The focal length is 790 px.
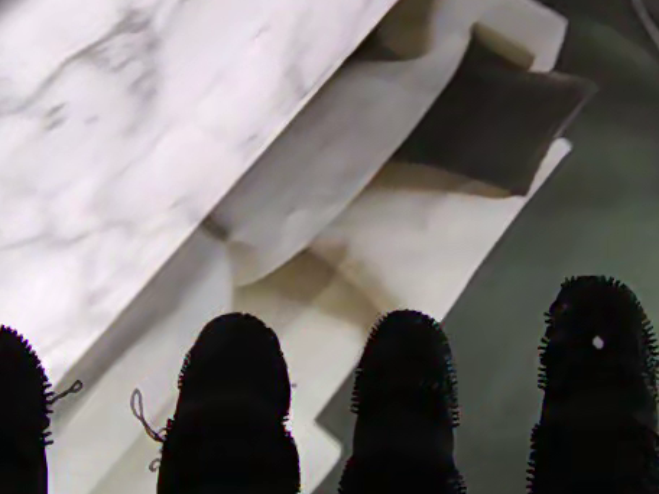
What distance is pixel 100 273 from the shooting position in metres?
0.40

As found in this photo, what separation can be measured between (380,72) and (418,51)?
0.06m

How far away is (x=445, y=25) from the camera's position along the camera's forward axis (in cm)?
95.1

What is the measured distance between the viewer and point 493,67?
0.94 metres

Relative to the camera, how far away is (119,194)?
34.9 centimetres

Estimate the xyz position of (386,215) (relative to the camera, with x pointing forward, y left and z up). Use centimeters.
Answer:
(80.4, -5.9, 3.3)

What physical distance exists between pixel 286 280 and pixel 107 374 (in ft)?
0.60

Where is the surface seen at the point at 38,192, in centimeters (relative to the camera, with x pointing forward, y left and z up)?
(28.5, 10.3, 2.0)

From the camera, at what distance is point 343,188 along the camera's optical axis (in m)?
0.80

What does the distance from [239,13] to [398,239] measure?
0.48m

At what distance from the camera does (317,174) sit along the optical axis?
0.80 meters

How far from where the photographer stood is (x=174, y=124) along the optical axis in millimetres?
356

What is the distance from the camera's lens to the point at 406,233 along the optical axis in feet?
2.62

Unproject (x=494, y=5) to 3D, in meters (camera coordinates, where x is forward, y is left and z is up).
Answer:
(0.997, -0.216, 0.316)

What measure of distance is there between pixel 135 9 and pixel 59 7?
39 mm

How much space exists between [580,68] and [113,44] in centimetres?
82.5

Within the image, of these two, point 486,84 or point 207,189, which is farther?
point 486,84

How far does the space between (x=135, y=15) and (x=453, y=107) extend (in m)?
0.67

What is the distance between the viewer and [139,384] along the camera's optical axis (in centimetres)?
68.4
